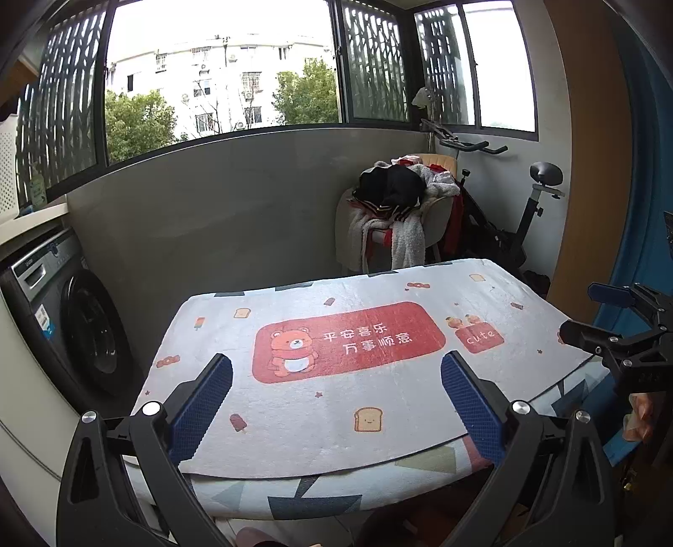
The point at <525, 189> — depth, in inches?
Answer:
48.1 inches
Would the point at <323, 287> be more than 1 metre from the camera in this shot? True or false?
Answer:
false
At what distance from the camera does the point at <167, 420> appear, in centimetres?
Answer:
6.2 centimetres
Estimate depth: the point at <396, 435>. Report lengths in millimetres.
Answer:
311 millimetres
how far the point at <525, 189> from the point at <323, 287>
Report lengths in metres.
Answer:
1.452 metres
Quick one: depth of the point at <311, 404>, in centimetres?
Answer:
37.5 centimetres
